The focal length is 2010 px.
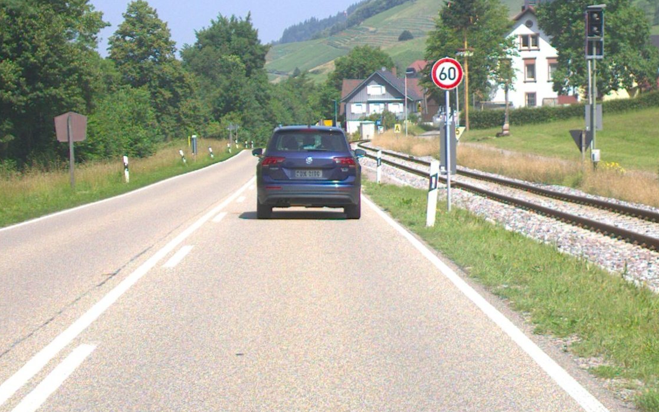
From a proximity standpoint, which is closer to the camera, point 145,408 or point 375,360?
point 145,408

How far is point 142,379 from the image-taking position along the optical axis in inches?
498

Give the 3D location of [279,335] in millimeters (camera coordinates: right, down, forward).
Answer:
(-380, 988, 15470)

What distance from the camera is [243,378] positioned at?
12.8 m

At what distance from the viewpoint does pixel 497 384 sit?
1258 centimetres

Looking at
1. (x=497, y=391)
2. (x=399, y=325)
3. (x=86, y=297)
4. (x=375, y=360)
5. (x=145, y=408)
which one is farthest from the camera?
(x=86, y=297)

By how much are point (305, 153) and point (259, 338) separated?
1839 cm

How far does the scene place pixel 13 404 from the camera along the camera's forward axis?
11488 mm

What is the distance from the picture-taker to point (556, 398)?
38.9 ft

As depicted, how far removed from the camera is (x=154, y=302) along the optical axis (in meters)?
18.4

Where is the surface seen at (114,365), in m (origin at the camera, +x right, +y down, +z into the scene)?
(-1.43, 1.05, 13.45)

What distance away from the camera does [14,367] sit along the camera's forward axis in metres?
13.4

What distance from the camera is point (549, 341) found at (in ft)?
49.2

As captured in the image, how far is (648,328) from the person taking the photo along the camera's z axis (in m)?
16.1

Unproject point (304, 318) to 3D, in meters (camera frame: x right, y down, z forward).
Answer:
(-0.21, 0.93, 16.96)

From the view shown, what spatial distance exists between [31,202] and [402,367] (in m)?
31.1

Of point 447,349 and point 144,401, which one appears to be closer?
point 144,401

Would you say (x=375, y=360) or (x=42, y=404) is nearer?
(x=42, y=404)

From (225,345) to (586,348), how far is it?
264 cm

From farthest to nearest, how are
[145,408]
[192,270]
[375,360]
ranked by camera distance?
[192,270] → [375,360] → [145,408]

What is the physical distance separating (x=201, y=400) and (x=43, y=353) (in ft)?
9.24

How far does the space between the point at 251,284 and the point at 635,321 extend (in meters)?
5.36

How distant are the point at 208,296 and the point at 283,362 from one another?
5891 millimetres
